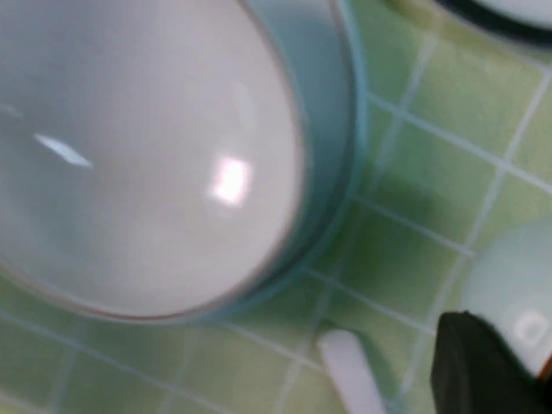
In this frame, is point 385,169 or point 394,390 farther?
point 394,390

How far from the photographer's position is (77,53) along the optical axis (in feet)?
0.627

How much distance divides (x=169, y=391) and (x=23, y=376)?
6.6 cm

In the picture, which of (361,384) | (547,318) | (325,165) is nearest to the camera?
(547,318)

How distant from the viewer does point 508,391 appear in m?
0.083

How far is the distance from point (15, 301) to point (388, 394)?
0.556 feet

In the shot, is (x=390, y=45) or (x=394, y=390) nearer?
(x=390, y=45)

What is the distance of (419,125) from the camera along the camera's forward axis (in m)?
0.206

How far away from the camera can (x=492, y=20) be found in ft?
0.571

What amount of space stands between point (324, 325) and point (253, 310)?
0.032 m

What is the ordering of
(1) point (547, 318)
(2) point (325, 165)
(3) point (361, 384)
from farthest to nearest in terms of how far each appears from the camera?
(3) point (361, 384) → (2) point (325, 165) → (1) point (547, 318)

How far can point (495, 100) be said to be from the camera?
0.202 meters

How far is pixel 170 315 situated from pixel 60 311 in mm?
80

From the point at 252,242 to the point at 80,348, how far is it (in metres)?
0.111

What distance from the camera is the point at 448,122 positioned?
8.08 inches

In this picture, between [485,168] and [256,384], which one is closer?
[485,168]

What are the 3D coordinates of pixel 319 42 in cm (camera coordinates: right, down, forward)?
(1.5, -5.8, 18.4)

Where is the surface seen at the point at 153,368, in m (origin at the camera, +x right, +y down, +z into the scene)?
(-0.055, 0.072, 0.236)

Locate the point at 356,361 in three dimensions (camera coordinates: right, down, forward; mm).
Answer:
(34, 67, 222)

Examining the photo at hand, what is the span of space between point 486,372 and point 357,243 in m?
0.131

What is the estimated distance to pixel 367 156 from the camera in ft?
0.689

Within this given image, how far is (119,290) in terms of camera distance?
0.184 m

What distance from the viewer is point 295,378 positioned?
0.234 meters
